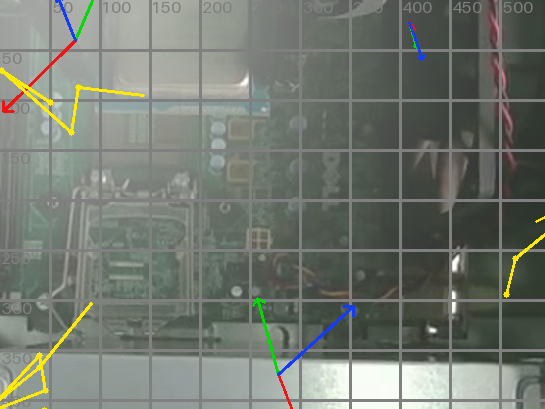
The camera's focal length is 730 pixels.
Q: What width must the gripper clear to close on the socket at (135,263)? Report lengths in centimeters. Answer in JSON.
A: {"estimate_cm": 4.7}
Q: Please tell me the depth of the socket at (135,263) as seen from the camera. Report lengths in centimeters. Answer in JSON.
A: {"estimate_cm": 31.2}
